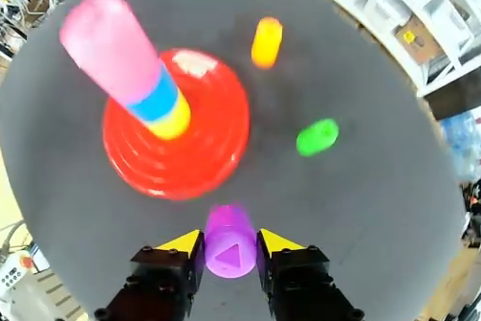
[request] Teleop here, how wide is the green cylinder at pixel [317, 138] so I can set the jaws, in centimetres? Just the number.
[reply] 2.9
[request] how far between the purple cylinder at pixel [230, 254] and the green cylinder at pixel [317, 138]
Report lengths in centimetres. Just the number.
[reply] 14.0
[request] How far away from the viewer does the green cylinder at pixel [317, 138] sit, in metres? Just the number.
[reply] 0.184
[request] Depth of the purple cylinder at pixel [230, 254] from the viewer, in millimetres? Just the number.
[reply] 90
